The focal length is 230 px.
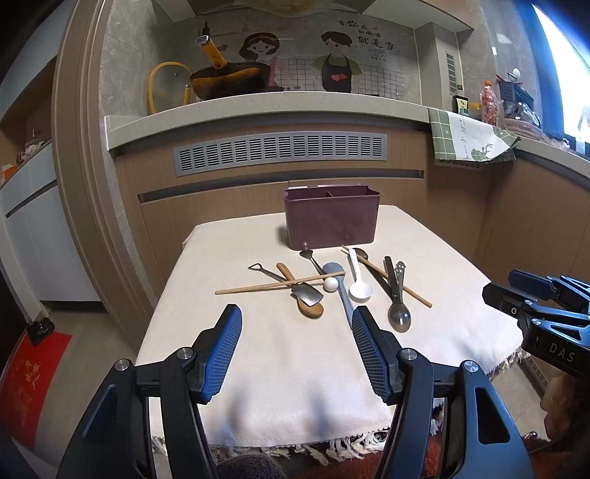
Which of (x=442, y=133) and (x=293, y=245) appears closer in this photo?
(x=293, y=245)

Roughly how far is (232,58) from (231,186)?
31.67 inches

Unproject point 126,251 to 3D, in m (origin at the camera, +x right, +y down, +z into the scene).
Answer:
(-0.488, 0.007, 0.526)

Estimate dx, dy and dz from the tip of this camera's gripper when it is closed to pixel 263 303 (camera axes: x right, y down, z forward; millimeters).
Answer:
(-46, 43, 188)

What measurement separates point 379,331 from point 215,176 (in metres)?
0.568

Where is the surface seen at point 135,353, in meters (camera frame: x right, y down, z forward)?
(-0.614, 0.401, 0.644)

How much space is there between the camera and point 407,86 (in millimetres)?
946

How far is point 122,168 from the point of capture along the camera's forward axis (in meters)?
0.480

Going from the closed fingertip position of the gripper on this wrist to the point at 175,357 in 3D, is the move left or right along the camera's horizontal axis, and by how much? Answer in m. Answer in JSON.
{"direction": "left", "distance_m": 0.046}

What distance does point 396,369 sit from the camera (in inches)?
2.69

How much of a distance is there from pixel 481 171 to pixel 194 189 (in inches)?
40.69

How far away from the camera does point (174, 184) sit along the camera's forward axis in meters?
0.537

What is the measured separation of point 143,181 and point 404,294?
674mm

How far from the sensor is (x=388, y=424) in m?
0.154

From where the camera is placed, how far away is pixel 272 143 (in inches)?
21.01

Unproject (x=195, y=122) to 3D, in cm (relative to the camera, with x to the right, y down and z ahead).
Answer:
(-24.3, -30.7, 45.3)

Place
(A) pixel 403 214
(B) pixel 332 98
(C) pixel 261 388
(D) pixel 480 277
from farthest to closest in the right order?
(A) pixel 403 214
(B) pixel 332 98
(D) pixel 480 277
(C) pixel 261 388

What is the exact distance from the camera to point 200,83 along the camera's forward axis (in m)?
0.559

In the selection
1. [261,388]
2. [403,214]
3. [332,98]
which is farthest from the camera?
[403,214]

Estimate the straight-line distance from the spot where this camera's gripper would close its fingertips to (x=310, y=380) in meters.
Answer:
0.130

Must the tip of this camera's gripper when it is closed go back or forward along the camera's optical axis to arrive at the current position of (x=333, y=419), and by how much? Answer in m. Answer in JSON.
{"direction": "forward", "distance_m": 0.037}

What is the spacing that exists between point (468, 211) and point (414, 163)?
372 millimetres

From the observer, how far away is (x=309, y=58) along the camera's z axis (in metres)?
0.839

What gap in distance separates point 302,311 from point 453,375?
0.809 feet

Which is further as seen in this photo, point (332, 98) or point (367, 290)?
point (332, 98)

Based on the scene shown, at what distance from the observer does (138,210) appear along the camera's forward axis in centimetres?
54.6

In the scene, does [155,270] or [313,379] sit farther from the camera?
[155,270]
